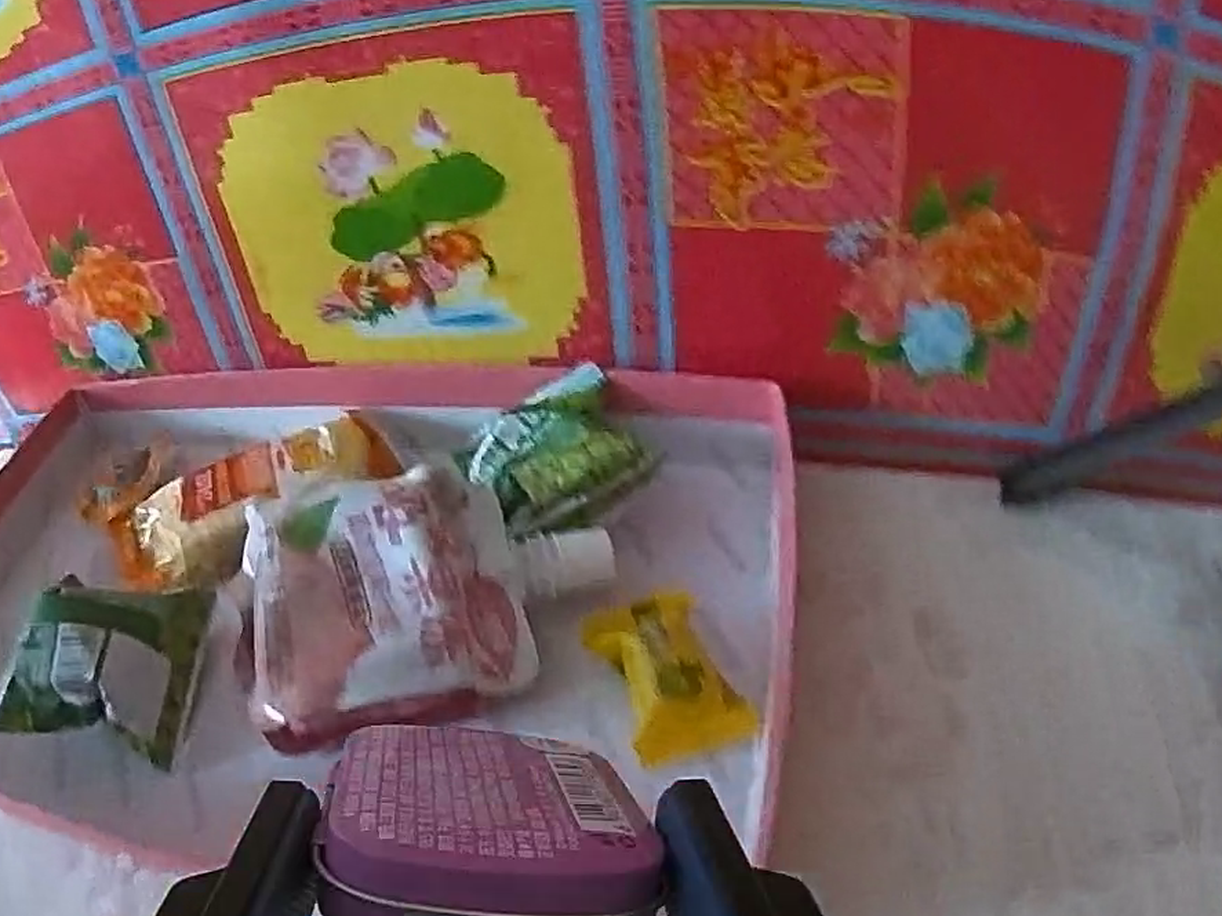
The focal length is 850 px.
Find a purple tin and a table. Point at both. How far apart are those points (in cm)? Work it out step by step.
Purple tin: pixel (479, 809), depth ≈ 11.0 cm
Table: pixel (1044, 760), depth ≈ 18.2 cm
Offset across the image ≈ 14.4 cm
Depth offset = 18.2 − 11.0 = 7.2 cm
Straight-line distance = √(offset across the image² + depth offset²) = √(14.4² + 7.2²) = 16.1 cm
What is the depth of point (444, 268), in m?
0.249
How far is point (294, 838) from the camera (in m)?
0.102
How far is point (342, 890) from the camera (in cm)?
10.2
